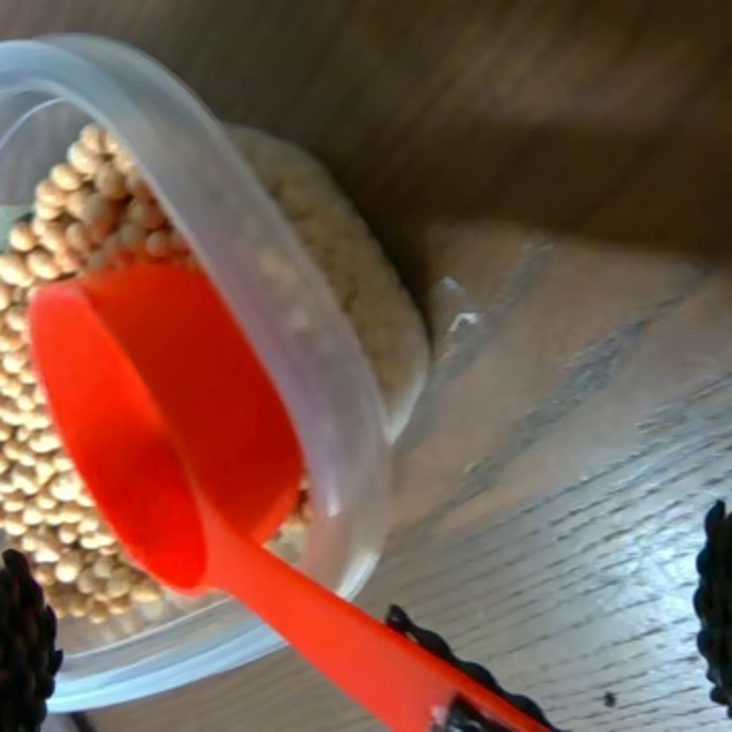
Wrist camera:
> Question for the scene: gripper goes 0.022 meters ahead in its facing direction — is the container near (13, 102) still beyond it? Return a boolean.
True
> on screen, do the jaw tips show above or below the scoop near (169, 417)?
Below
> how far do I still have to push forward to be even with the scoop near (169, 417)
1.9 centimeters
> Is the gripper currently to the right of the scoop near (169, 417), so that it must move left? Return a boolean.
True
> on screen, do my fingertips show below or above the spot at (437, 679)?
Above
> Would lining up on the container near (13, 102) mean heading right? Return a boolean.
False
